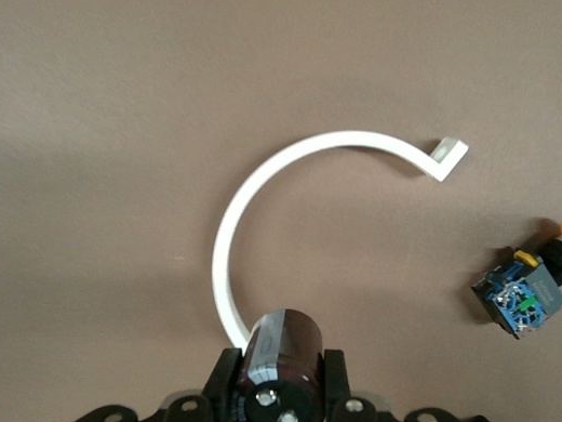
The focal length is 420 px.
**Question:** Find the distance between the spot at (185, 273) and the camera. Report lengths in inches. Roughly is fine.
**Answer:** 10

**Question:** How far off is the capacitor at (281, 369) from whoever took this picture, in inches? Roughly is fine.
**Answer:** 5

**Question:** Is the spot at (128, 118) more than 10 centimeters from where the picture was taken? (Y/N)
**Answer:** Y

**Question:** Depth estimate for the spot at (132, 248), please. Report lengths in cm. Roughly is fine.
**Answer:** 25

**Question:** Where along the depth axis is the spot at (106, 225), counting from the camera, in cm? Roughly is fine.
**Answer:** 25

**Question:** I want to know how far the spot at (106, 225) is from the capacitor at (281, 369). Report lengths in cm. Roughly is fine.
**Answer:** 16

